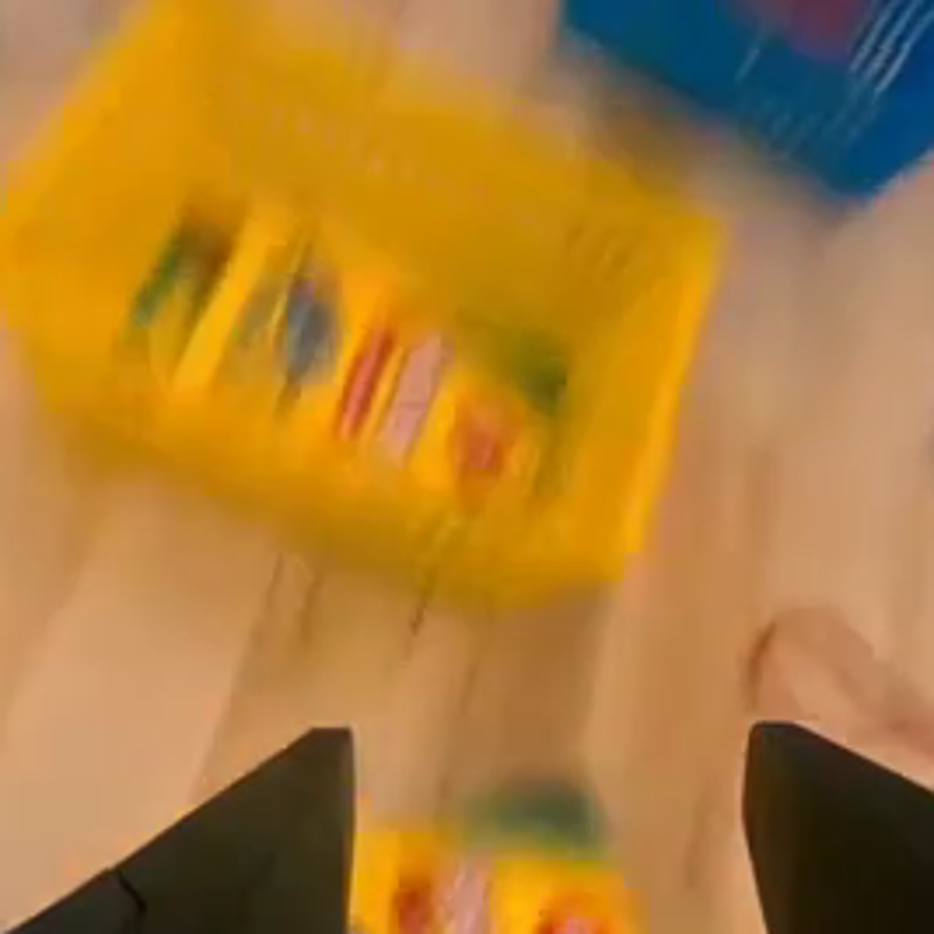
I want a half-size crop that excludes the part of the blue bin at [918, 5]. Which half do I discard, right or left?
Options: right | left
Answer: right
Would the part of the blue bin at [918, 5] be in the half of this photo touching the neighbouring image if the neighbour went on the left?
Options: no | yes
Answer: no
